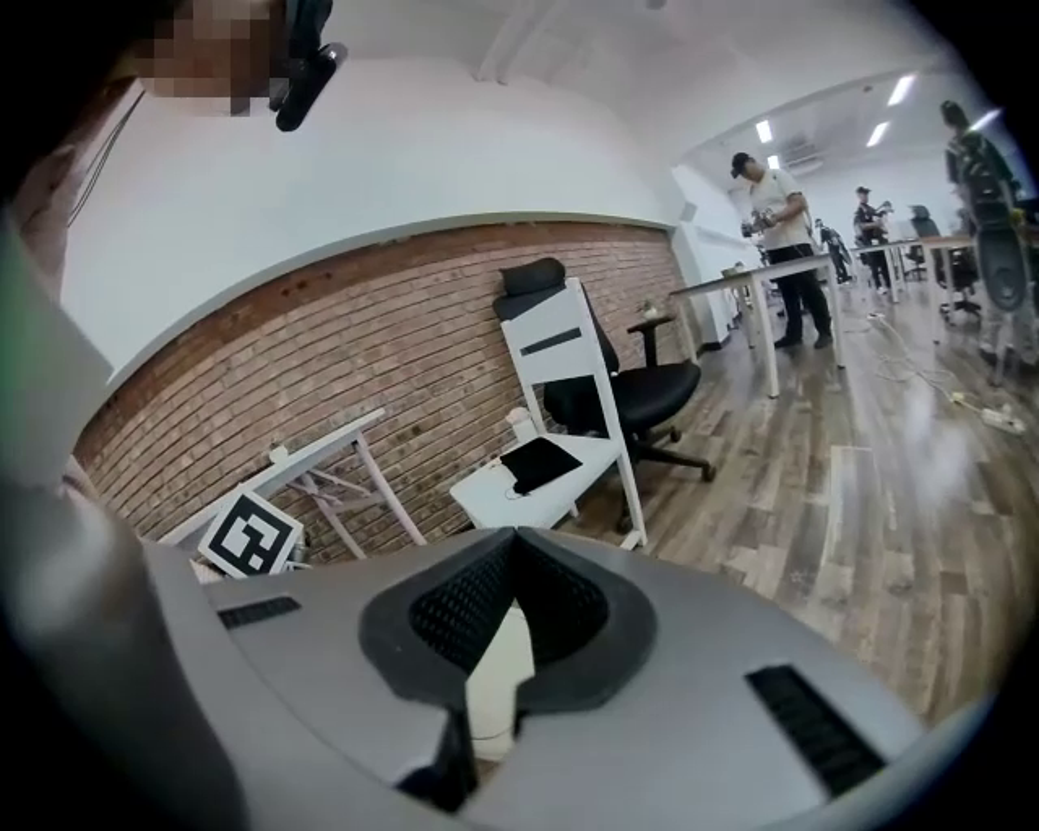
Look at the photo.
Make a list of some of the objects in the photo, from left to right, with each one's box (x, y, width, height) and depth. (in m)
white table: [450, 433, 190, 117]; 0.618 m
white folding chair: [451, 278, 195, 272]; 0.713 m
black office chair: [494, 258, 222, 274]; 0.756 m

